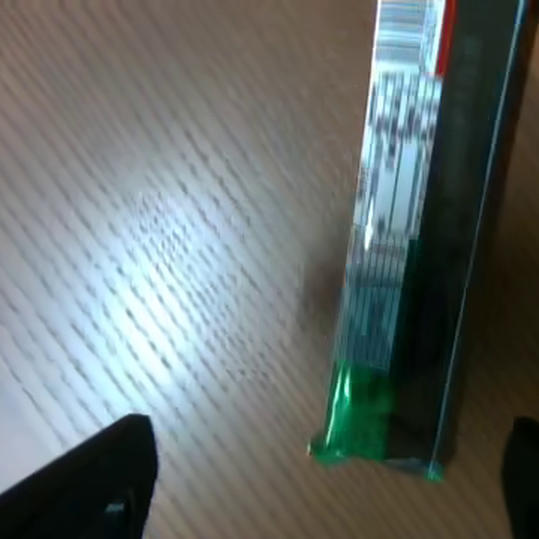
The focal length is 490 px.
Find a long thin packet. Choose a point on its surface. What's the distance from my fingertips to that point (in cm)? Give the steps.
Where the fingertips would meet: at (320, 442), depth ≈ 9.5 cm
Long thin packet: at (404, 225), depth ≈ 11.1 cm
Forward = object depth - fingertip depth = 11.1 - 9.5 = 1.6 cm
Right of the fingertips ≈ 1.9 cm
Down from the fingertips ≈ -4.4 cm
Total distance = sqrt(forward^2 + right^2 + down^2) = sqrt(1.6^2 + 1.9^2 + (-4.4)^2) = 5.1 cm
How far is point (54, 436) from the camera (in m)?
0.16
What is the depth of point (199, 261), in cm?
13.8
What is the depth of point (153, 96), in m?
0.13
